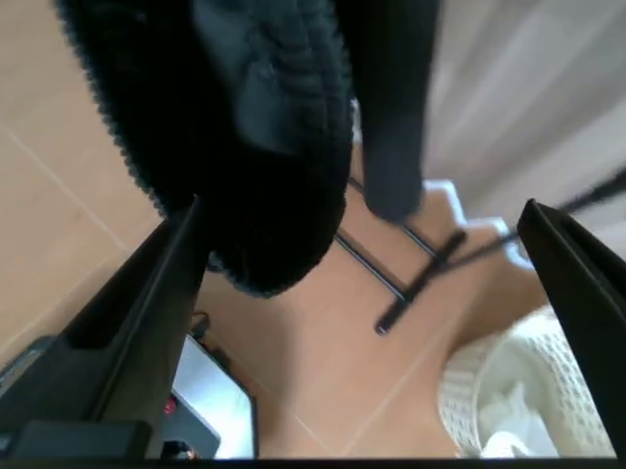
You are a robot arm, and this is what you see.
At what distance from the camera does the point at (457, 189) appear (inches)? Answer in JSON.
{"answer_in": 52.5}
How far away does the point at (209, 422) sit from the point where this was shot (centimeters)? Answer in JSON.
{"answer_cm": 89.0}
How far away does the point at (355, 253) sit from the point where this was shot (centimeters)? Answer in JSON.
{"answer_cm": 126.1}
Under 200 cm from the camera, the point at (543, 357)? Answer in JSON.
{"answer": true}
